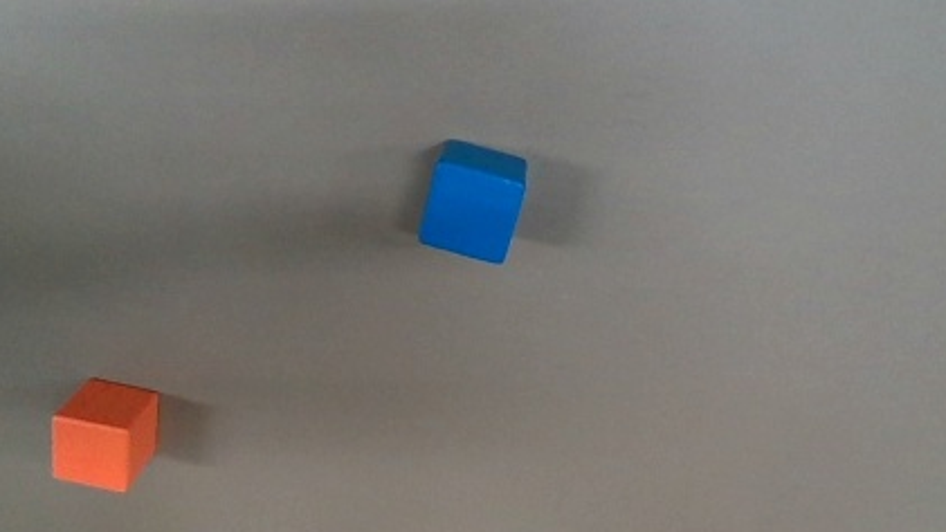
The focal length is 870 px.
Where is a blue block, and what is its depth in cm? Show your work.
Location: (477, 185)
Edge pixels: (461, 255), (488, 148)
Size in the image = sqrt((488 - 461)^2 + (255 - 148)^2) = 110 px
True size ≈ 6.4 cm
Depth = focal length * true size / size in the image = 870 * 6.4 / 110 = 50.6 cm
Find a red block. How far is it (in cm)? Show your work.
Location: (108, 425)
Edge pixels: (52, 423), (155, 445)
Size in the image = sqrt((155 - 52)^2 + (445 - 423)^2) = 105 px
True size ≈ 6.6 cm
Depth = focal length * true size / size in the image = 870 * 6.6 / 105 = 54.7 cm
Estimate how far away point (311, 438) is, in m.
0.597
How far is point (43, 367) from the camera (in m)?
0.587
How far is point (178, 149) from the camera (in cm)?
52.0
